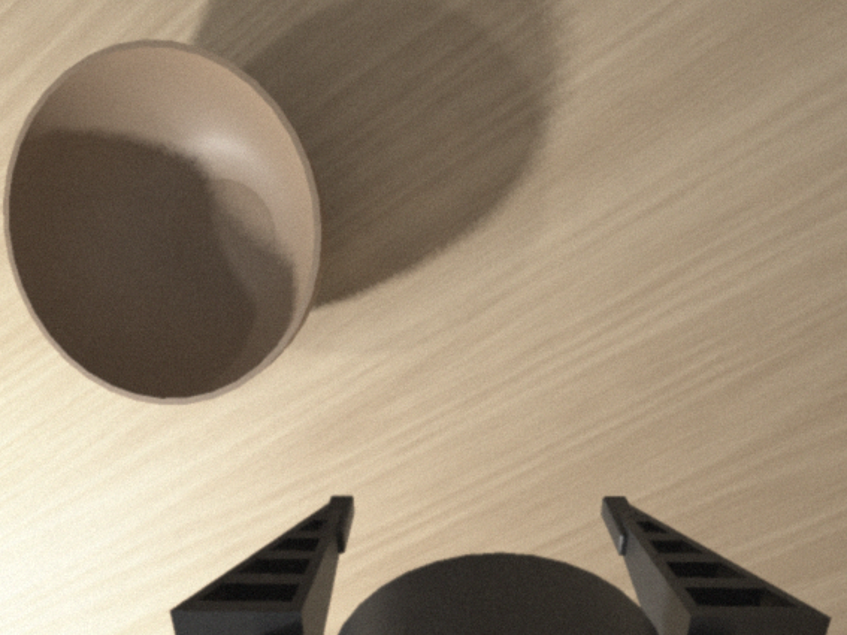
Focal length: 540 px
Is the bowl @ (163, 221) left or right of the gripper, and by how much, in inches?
The left/right gap between the gripper fingers and the bowl @ (163, 221) measures 6.3in left.
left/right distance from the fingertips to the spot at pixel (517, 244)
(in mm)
For the fingers to line up with the spot at pixel (517, 244), the hand should shift 25mm right.
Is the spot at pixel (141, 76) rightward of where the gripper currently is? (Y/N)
N
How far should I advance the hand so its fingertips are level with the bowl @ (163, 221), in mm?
To be level with the bowl @ (163, 221), the gripper must still advance 151mm.
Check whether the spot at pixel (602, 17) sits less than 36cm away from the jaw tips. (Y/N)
Y
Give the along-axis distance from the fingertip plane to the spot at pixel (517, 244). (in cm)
The gripper's remaining advance to be level with the spot at pixel (517, 244) is 12.3cm.
